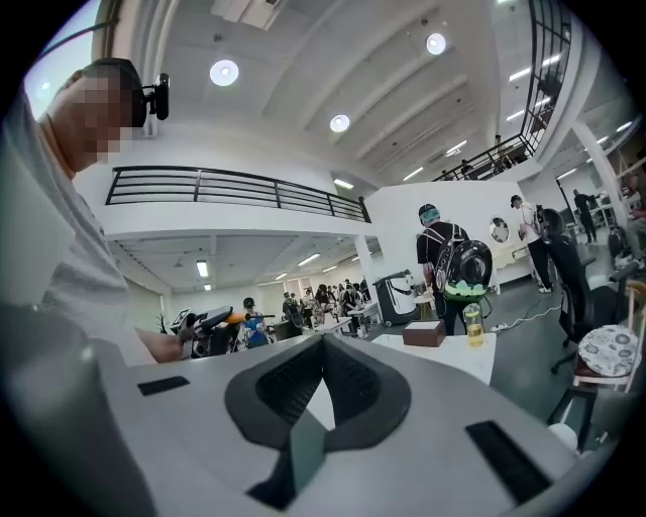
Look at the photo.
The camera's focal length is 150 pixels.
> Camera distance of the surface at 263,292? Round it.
22 feet
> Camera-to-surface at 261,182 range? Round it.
10 feet
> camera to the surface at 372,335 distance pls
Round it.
9 feet
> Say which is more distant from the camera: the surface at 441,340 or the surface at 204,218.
The surface at 204,218
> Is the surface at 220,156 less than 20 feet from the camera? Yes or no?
Yes
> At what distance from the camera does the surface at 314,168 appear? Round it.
14 feet
